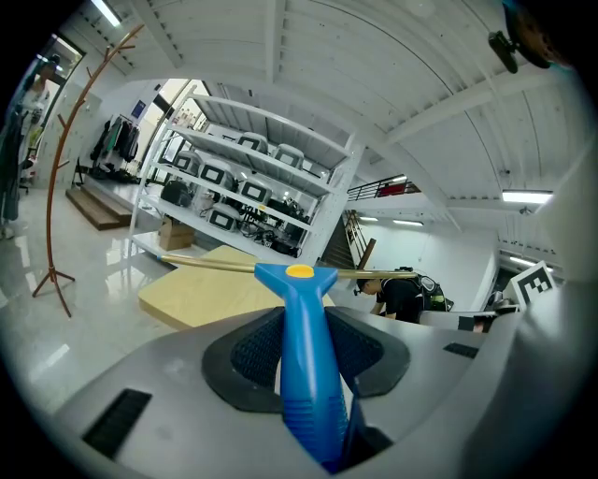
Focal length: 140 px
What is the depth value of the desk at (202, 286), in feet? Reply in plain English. The z-distance from the camera to the desk at (202, 286) is 1.2 ft.
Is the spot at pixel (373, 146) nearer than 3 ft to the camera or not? No.
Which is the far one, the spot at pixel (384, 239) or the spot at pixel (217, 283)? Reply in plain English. Of the pair the spot at pixel (384, 239) and the spot at pixel (217, 283), the one farther out is the spot at pixel (384, 239).
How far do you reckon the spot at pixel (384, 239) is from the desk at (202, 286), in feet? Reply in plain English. Measured in 3D, the distance from the spot at pixel (384, 239) to the desk at (202, 286) is 20.0 ft.
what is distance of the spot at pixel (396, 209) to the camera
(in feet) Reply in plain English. In camera coordinates, the spot at pixel (396, 209) has a depth of 13.4 ft.
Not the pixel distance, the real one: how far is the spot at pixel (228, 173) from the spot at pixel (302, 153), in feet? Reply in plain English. Straight-line distance, the spot at pixel (228, 173) to the spot at pixel (302, 153): 2.5 ft.
